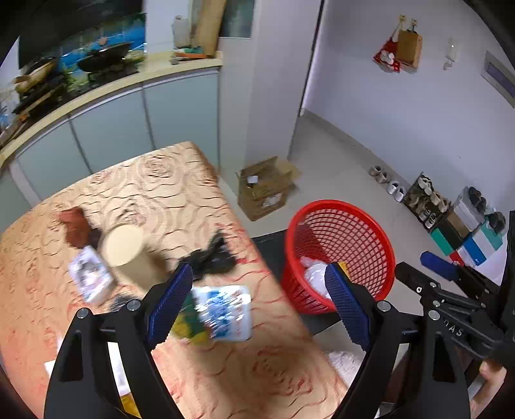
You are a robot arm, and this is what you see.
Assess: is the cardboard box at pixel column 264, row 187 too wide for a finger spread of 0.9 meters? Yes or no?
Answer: no
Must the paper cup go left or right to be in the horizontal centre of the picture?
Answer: right
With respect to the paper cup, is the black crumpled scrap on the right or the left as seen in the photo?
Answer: right
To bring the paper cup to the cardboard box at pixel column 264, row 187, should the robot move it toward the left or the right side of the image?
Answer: right
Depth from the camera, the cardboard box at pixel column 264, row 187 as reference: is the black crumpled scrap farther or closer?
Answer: closer
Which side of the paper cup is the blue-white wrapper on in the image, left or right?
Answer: right
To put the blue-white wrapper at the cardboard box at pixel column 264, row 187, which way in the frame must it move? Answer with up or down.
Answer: up
